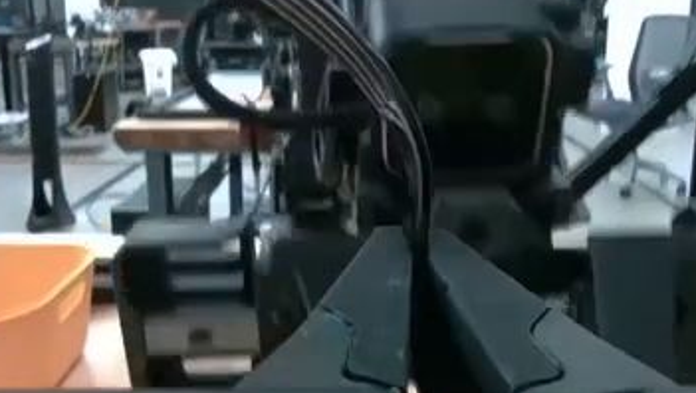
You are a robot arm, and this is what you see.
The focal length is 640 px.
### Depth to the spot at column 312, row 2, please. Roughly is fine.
4 inches.

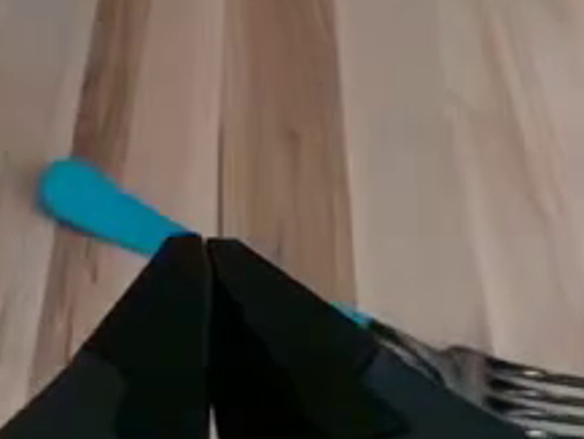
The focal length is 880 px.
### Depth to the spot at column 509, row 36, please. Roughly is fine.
14 inches.

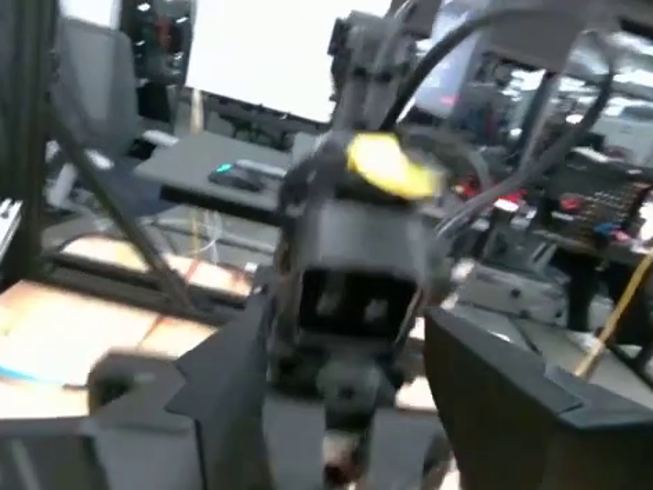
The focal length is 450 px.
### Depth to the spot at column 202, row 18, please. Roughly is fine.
107 inches.

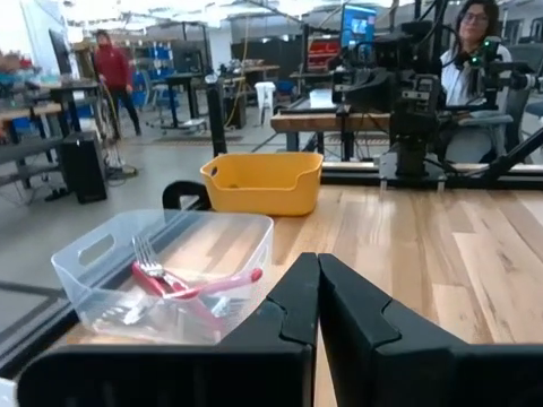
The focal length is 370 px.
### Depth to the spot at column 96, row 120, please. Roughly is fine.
189 inches.

